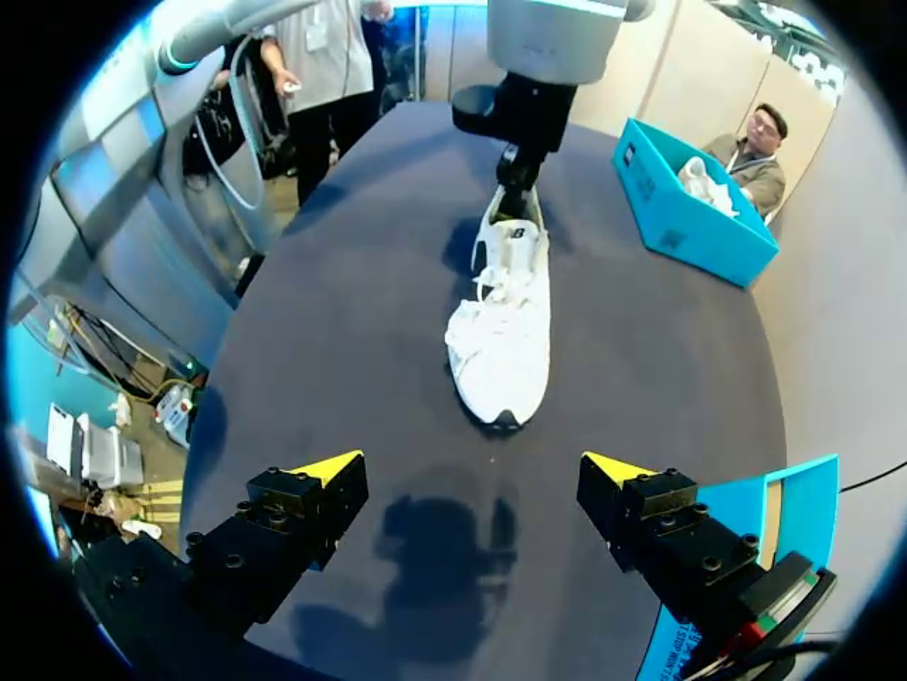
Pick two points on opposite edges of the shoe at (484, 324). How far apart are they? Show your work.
Actual size ≈ 10.1 cm
Edge pixels: (448, 324), (549, 324)
Size in the image = 549 - 448 = 101 px
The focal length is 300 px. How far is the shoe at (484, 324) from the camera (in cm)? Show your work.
Depth = focal length × actual size / size in the image = 300 × 10.1 / 101 = 30.0 cm
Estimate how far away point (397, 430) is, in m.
0.299
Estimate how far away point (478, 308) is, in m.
0.288
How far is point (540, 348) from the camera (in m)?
0.285
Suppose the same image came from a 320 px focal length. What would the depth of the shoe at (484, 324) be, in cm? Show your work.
Depth = focal length × actual size / size in the image = 320 × 10.1 / 101 = 32.0 cm
